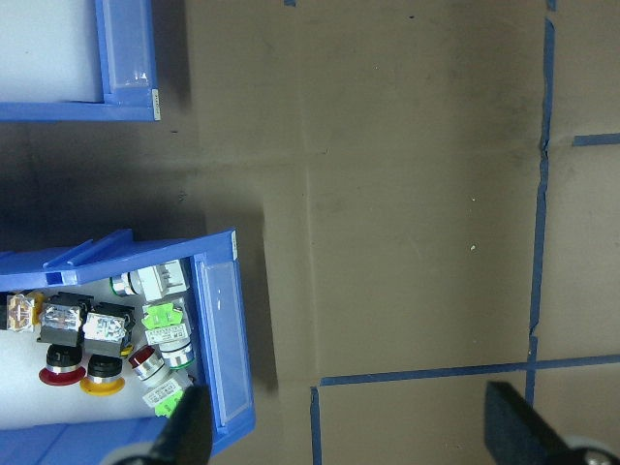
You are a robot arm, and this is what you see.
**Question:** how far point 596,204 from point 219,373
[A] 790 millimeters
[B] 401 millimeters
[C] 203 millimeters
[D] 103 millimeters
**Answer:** [B] 401 millimeters

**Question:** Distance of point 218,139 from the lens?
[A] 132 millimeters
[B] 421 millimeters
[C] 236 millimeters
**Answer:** [B] 421 millimeters

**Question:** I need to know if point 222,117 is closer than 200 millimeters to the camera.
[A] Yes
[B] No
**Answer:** [B] No

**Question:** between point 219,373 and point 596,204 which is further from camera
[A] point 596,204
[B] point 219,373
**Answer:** [A] point 596,204

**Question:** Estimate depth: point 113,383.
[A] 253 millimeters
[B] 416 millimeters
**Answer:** [B] 416 millimeters

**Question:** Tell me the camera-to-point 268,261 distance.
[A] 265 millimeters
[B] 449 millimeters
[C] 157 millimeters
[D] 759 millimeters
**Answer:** [B] 449 millimeters

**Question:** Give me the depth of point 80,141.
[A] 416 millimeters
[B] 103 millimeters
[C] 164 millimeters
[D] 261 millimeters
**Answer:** [A] 416 millimeters

